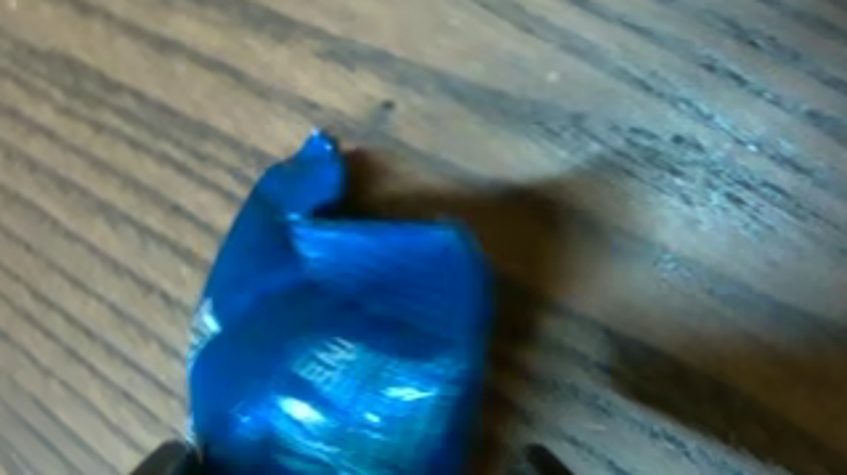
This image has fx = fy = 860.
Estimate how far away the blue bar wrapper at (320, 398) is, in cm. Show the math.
Real size ≈ 3.2 cm
Edge pixels: (189, 386), (475, 414)
Apparent size = √((475 − 189)² + (414 − 386)²) = 287 px
Distance from the camera = focal length × real size ÷ apparent size = 860 × 3.2 ÷ 287 = 9.6 cm
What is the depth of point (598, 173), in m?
0.107
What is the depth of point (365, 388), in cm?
8.9
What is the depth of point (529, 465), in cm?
8.5
